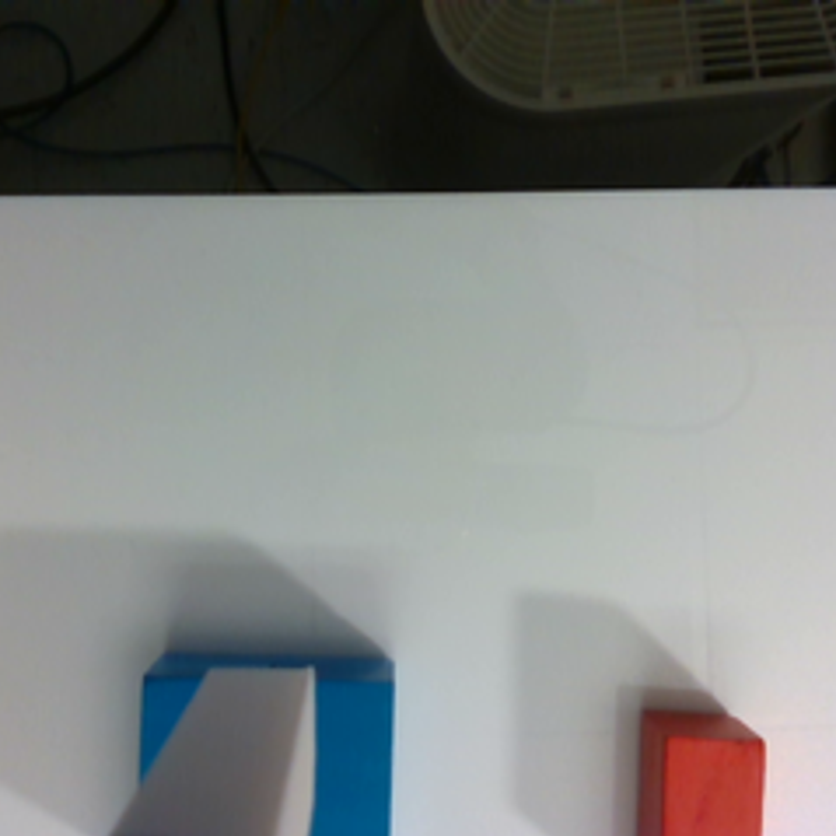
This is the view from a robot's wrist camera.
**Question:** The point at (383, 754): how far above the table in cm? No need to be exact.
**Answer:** 3 cm

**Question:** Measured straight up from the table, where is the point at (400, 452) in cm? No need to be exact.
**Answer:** 0 cm

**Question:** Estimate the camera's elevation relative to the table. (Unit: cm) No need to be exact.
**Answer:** 32 cm

